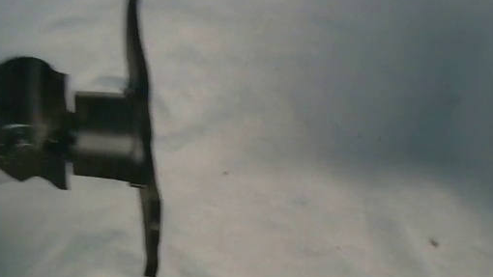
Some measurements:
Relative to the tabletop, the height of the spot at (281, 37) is 0.0 inches.
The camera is 5.5 inches above the tabletop.
